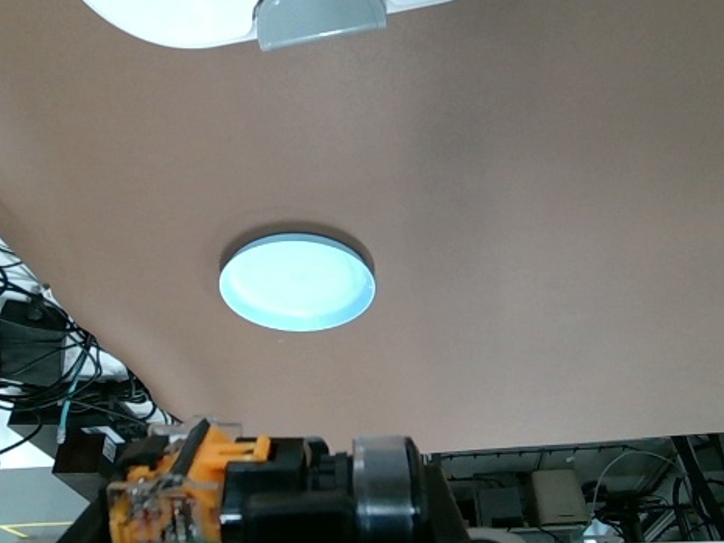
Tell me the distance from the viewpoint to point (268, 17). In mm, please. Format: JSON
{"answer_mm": 292}
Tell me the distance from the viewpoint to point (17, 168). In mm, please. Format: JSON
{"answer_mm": 568}
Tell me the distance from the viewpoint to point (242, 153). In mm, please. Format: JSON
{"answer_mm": 566}
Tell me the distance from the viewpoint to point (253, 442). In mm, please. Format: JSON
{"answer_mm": 137}
